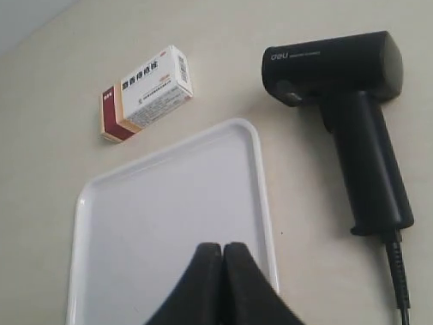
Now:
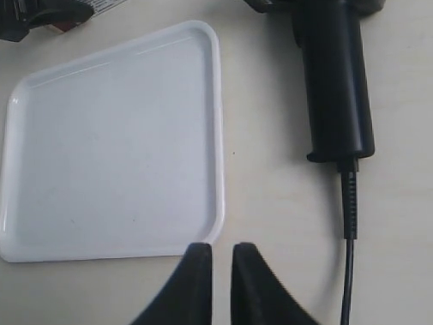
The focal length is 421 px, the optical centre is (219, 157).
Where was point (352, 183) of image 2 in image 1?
[397, 252]
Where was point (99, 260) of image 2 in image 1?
out of view
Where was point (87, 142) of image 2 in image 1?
[146, 234]
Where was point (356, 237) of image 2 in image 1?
[409, 307]
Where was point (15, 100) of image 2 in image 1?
[82, 201]
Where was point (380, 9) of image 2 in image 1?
[398, 94]
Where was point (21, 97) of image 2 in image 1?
[87, 197]
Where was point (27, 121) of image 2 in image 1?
[92, 219]
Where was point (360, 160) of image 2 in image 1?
[402, 231]
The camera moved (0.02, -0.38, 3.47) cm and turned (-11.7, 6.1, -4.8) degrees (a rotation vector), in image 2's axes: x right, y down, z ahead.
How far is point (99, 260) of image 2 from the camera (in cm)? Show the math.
Match in image 1: out of view, so can't triangulate
Estimated depth ~ 36.5 cm
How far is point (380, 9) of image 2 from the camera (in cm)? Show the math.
Match in image 1: (398, 94)
Lens distortion: small
Corrected for the turn = (398, 94) rotated by (11.7, -6.1, 4.8) degrees = (363, 20)
Disparity in x = 363 - 380 = -17 px
Pixels from centre = 363 - 219 = 144 px
Depth = (focal length * move right - pixels from centre * move ahead) / disparity = (421 * 0.02 - 144 * 3.47) / (-17) = (8.42 - 499.68) / (-17) = -491.26 / (-17) = 28.9 cm
